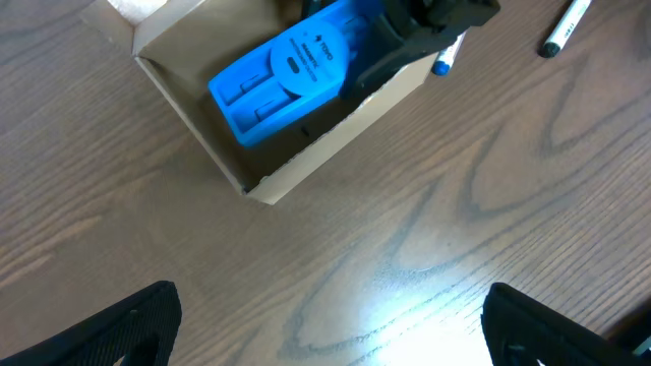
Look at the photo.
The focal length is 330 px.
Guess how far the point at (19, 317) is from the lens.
0.322 metres
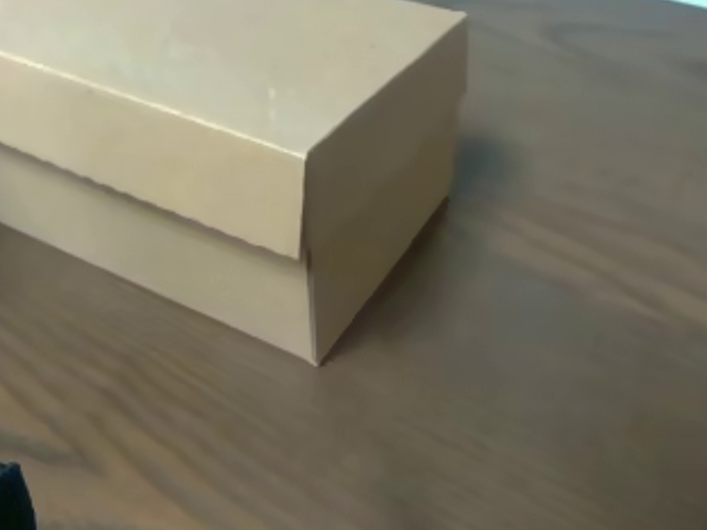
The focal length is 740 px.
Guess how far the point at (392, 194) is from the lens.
0.302 metres
